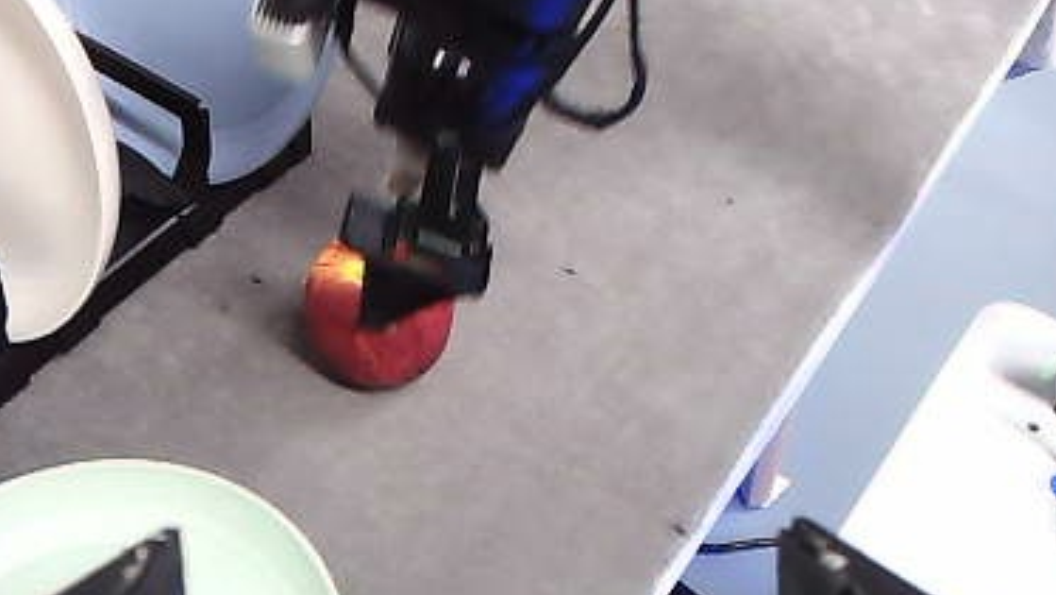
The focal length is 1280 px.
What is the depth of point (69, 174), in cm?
55.8
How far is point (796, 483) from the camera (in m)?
1.54
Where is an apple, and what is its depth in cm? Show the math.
Location: (372, 361)
Endpoints: (303, 292), (435, 362)
Size in pixels = sqrt((435 - 303)**2 + (362 - 292)**2) = 149 px
Physical size ~ 7.0 cm
Distance = focal length * physical size / size in pixels = 1280 * 7.0 / 149 = 60.1 cm
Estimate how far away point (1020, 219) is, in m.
1.87
